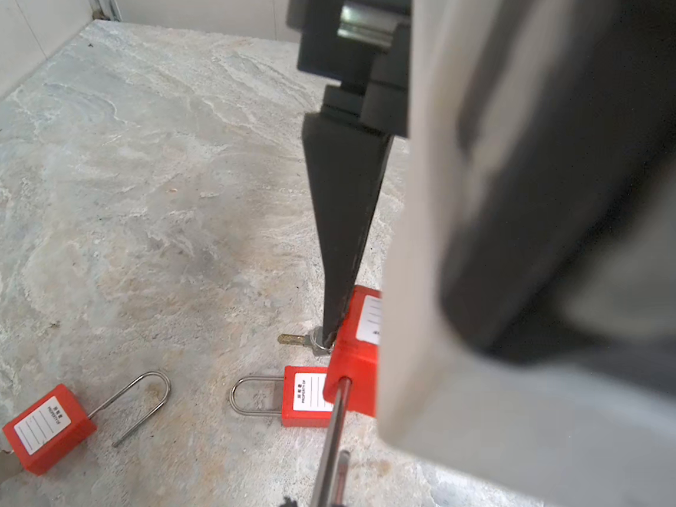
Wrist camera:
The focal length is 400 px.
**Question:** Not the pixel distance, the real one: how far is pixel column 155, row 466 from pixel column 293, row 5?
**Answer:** A straight line from pixel column 155, row 466 to pixel column 293, row 5 would be 28.6 cm long.

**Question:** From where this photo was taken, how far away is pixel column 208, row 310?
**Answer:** Seen from the camera, pixel column 208, row 310 lies at a depth of 34.6 cm.

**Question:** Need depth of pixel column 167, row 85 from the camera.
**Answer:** In camera coordinates, pixel column 167, row 85 has a depth of 56.9 cm.

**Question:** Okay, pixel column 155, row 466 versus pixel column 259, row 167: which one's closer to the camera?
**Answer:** Between pixel column 155, row 466 and pixel column 259, row 167, the one more in the foreground is pixel column 155, row 466.

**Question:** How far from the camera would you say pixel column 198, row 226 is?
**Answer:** In camera coordinates, pixel column 198, row 226 has a depth of 40.7 cm.

